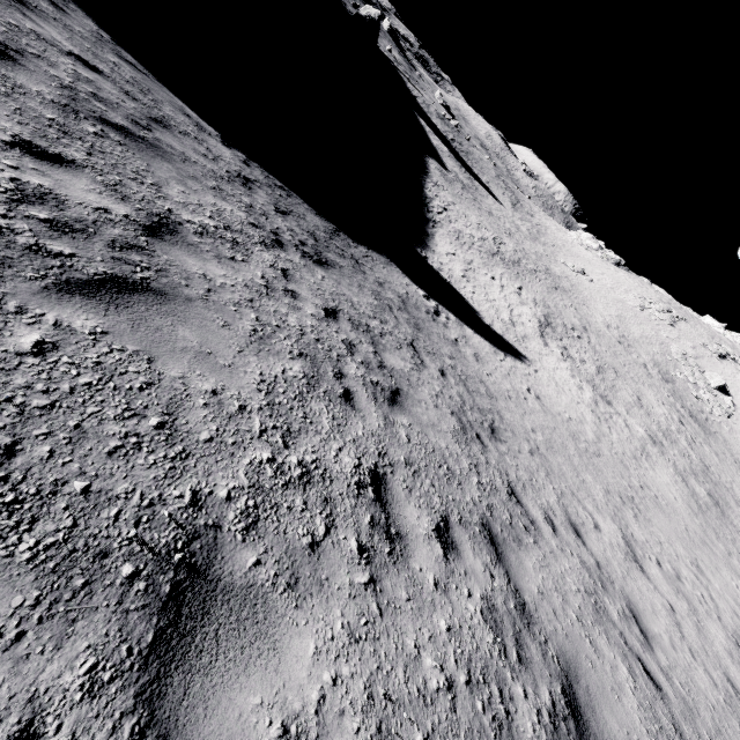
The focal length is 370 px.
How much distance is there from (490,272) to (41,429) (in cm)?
3015

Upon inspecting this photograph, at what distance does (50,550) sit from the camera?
1699mm

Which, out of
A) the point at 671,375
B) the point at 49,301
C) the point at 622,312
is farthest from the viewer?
the point at 622,312

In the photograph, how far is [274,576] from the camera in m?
2.40

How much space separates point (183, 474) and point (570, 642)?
4917 mm

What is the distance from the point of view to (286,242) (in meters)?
7.89

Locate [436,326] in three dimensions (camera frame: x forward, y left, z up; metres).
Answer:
(14.04, -2.52, 1.65)

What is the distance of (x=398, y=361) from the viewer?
304 inches

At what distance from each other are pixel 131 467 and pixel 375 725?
210cm

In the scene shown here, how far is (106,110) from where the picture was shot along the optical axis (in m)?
5.62

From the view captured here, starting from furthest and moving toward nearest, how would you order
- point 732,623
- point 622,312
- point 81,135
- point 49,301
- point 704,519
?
point 622,312 → point 704,519 → point 732,623 → point 81,135 → point 49,301

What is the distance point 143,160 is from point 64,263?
3.47 m

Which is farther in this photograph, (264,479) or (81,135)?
(81,135)

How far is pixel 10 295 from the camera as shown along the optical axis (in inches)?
94.7

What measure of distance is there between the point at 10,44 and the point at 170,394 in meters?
5.66

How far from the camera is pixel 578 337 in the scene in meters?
29.7

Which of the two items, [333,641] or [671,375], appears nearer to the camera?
[333,641]

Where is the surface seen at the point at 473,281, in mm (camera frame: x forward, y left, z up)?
(24984, -6988, 5973)

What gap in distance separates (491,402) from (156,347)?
9927 mm

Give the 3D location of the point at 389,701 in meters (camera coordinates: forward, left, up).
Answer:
(2.35, -0.12, -2.10)

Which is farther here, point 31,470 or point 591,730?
point 591,730

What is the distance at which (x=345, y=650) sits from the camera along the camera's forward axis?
238 centimetres

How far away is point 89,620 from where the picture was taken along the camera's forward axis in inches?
64.6
